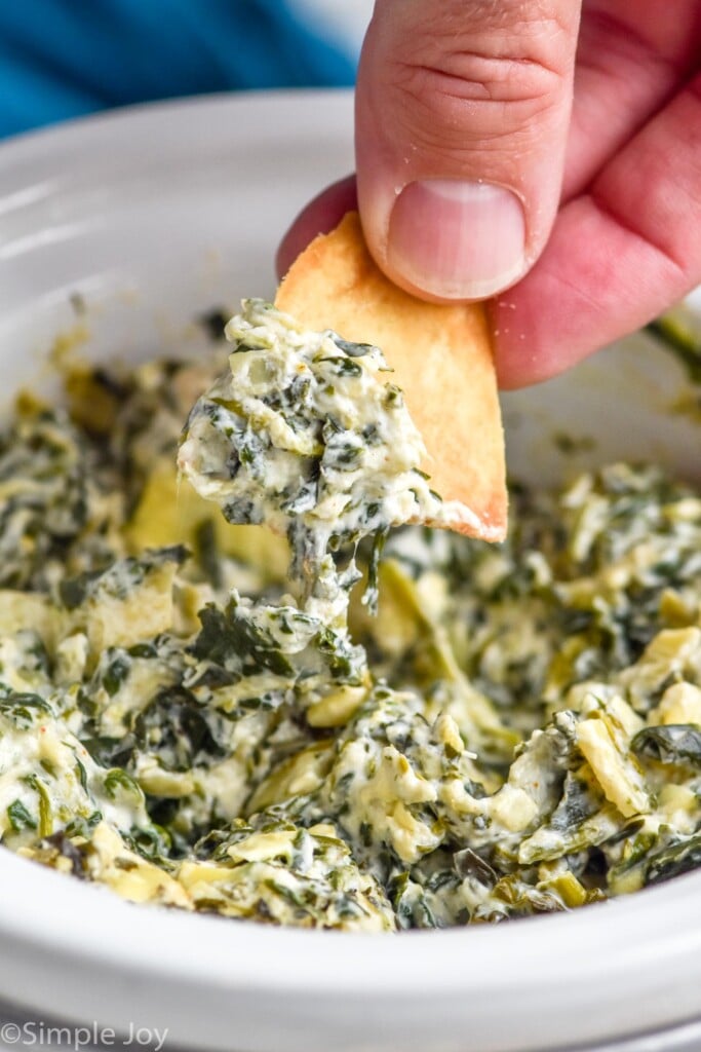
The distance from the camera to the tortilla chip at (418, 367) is 21.7 cm.
